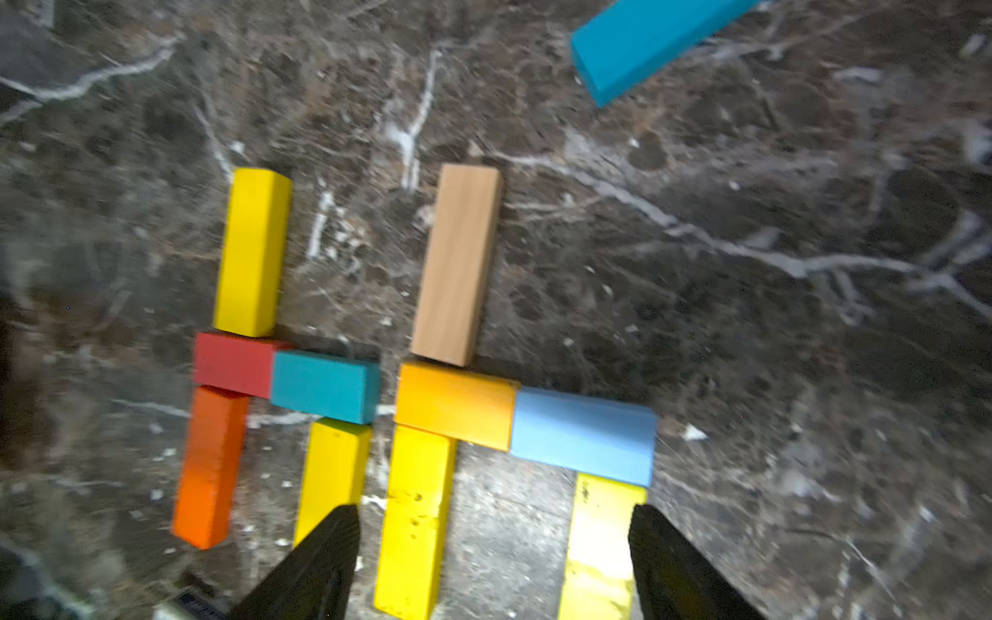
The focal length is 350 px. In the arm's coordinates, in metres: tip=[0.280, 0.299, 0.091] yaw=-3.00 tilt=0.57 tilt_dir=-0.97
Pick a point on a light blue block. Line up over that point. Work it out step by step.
Light blue block: at (590, 435)
Spot straight below the gripper: (532, 444)
Gap right in the picture ≈ 0.026 m
Gap up in the picture ≈ 0.004 m
Picture right, in the arm's axes = (cos(yaw), sin(yaw)) = (cos(-3.00), sin(-3.00)) = (-0.990, -0.141)
Picture up, in the arm's axes = (-sin(yaw), cos(yaw)) = (0.141, -0.990)
Move = gap right × picture right + gap up × picture up = 0.026 × (-0.990, -0.141) + 0.004 × (0.141, -0.990) = (-0.025, -0.008) m
Target = tip + move = (0.280, 0.299) + (-0.025, -0.008) = (0.255, 0.291) m
Distance to move = √((-0.025)² + (-0.008)²) = 0.026 m
Lined up already (within 0.02 m)? 0.026 ≥ 0.02, so no
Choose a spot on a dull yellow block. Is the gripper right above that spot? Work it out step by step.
Dull yellow block: at (339, 440)
Spot straight below the gripper: (532, 444)
Gap right in the picture ≈ -0.104 m
Gap up in the picture ≈ -0.007 m
Picture right, in the arm's axes = (cos(yaw), sin(yaw)) = (cos(-3.00), sin(-3.00)) = (-0.990, -0.141)
Picture up, in the arm's axes = (-sin(yaw), cos(yaw)) = (0.141, -0.990)
Move = gap right × picture right + gap up × picture up = -0.104 × (-0.990, -0.141) + (-0.007) × (0.141, -0.990) = (0.102, 0.022) m
Target = tip + move = (0.280, 0.299) + (0.102, 0.022) = (0.382, 0.321) m
Distance to move = √(0.102² + 0.022²) = 0.104 m
Lined up (within 0.02 m)? 0.104 ≥ 0.02, so no
